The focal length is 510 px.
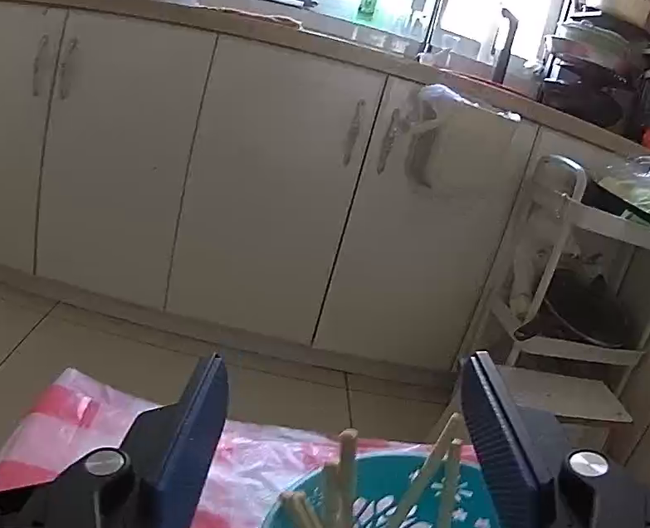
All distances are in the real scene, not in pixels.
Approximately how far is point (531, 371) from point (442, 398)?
1.154 ft

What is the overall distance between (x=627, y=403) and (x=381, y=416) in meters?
0.62

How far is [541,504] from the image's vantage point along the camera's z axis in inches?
2.80

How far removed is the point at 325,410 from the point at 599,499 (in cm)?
116.6

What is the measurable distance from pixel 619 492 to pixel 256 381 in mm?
1199

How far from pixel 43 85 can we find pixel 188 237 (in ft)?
1.68

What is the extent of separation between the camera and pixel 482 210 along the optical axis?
3.756 ft

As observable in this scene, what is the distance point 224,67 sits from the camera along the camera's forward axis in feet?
3.35

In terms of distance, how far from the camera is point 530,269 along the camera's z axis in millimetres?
1074

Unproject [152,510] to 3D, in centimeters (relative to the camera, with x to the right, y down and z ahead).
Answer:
(-2.7, 3.9, 7.1)

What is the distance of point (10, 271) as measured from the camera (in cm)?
119.4

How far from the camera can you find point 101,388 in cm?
40.9

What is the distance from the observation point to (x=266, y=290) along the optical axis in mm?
1223

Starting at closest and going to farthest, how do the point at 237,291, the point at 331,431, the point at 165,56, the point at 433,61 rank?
the point at 165,56
the point at 331,431
the point at 237,291
the point at 433,61

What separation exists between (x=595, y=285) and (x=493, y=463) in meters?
1.16

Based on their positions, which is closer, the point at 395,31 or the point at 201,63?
the point at 201,63

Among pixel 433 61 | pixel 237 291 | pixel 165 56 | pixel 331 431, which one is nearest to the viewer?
pixel 165 56

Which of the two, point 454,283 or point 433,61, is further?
point 433,61

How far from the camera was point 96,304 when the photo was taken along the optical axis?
4.050ft

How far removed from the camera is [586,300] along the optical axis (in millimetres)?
1091

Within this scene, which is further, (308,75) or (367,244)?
(367,244)

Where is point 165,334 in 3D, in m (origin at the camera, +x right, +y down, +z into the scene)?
(-0.410, 0.185, 1.267)

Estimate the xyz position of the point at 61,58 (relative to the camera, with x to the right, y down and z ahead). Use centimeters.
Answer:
(-61.1, -46.0, 99.2)
